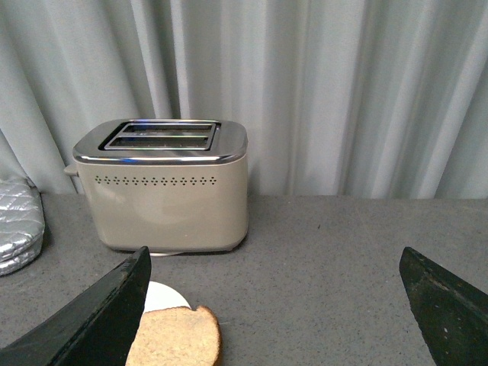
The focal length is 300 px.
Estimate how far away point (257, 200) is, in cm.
64.1
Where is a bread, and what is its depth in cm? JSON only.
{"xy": [180, 335], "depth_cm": 34.6}
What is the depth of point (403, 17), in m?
0.499
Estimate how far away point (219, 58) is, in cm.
57.5
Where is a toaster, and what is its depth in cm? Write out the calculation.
Position in the image: (165, 181)
Endpoints: (83, 186), (247, 186)
Apparent size = 247 - 83 = 164 px
True size ≈ 23.6 cm
Depth = focal length × true size / apparent size = 300 × 23.6 / 164 = 43.2 cm
